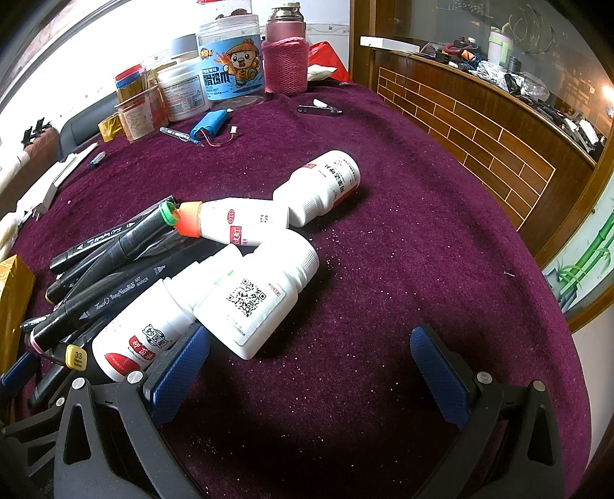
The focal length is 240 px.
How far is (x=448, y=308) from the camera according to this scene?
4.74 inches

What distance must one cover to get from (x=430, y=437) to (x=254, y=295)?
11.1 centimetres

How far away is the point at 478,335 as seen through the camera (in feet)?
0.35

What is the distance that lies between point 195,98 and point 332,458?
46.5cm

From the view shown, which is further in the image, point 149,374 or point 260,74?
point 260,74

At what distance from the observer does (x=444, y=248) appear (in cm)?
14.5

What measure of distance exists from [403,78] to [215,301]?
113.7 centimetres

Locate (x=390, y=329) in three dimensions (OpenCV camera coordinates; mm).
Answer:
(43, 37, 116)

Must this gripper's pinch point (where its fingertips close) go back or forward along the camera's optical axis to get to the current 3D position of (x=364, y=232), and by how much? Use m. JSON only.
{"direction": "forward", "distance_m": 0.025}

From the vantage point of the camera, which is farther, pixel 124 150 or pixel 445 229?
pixel 124 150

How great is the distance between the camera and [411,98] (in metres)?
0.76

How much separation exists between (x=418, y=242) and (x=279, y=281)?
10.2 cm

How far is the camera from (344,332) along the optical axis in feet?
0.38

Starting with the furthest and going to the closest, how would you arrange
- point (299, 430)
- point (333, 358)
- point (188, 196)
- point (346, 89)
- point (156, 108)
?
point (346, 89)
point (156, 108)
point (188, 196)
point (333, 358)
point (299, 430)

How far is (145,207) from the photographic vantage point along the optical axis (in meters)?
0.18

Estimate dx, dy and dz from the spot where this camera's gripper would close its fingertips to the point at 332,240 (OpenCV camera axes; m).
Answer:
(0.014, -0.048, 0.022)

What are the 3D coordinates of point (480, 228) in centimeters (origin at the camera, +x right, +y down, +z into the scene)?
(13.6, -2.4, 15.0)

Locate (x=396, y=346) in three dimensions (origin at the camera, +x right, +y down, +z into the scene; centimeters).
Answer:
(4.5, 4.5, 11.0)

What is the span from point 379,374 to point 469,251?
10.9cm

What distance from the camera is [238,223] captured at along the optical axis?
12.8 centimetres

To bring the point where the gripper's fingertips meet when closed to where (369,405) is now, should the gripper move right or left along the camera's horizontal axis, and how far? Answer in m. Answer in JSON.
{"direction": "right", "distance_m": 0.027}

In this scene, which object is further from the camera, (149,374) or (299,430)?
(299,430)

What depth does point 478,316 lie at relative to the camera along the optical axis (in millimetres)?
114

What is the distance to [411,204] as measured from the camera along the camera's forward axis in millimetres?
170

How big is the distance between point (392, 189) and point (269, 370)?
16.3 centimetres

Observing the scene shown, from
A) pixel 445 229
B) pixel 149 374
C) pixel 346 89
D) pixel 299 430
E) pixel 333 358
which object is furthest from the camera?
pixel 346 89

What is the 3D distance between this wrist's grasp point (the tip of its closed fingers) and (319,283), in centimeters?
2.3
